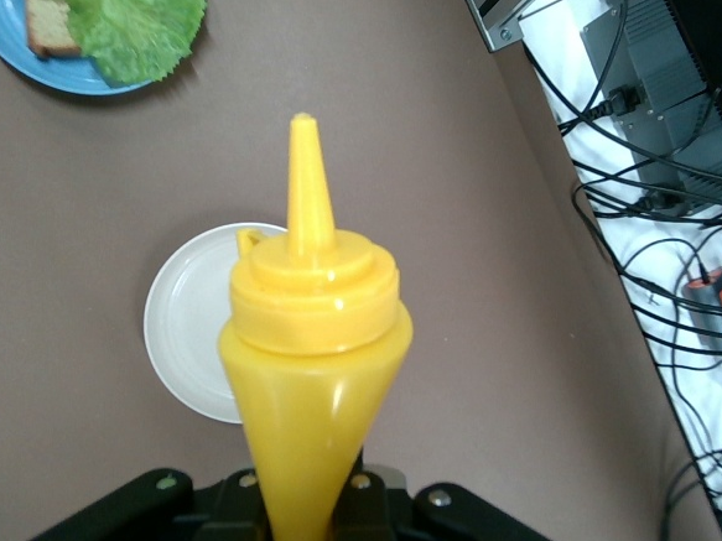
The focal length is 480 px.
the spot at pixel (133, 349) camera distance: 18.6 inches
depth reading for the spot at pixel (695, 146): 20.0 inches
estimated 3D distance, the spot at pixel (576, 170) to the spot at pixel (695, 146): 4.8 inches
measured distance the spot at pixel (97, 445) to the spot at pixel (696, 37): 28.9 inches
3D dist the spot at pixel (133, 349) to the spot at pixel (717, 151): 25.6 inches
